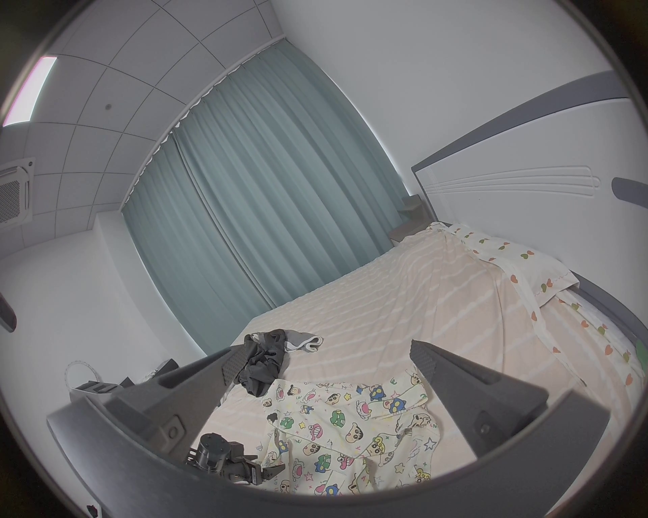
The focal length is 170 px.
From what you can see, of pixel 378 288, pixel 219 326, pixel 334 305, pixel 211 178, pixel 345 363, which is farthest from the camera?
pixel 219 326

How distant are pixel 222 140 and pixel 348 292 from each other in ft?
6.23

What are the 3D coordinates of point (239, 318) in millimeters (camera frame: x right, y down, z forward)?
(-1029, 720, 1940)

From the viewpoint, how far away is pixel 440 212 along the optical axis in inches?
39.49

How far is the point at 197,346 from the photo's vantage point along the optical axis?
7.006ft

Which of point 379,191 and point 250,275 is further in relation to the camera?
point 250,275

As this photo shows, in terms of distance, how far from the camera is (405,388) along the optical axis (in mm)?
319

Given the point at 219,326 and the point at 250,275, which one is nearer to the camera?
the point at 250,275

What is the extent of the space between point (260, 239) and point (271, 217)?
0.847ft

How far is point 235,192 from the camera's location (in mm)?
1558

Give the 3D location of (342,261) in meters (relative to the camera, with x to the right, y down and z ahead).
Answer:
(0.178, 0.027, 1.646)

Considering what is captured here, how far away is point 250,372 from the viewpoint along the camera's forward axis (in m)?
0.60

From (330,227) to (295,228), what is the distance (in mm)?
327

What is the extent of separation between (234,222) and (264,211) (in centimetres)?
34.6

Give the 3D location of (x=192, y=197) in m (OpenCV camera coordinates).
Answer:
(-1.445, -0.675, 1.585)

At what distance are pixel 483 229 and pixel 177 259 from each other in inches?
111.89

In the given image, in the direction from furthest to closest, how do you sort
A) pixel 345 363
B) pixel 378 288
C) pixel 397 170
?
pixel 397 170 > pixel 378 288 > pixel 345 363

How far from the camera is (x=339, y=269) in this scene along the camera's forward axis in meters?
1.67

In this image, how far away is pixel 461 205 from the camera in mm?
697

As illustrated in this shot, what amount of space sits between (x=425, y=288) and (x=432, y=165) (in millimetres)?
673

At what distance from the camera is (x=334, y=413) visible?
0.38 meters

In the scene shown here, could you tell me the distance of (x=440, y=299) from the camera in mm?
432
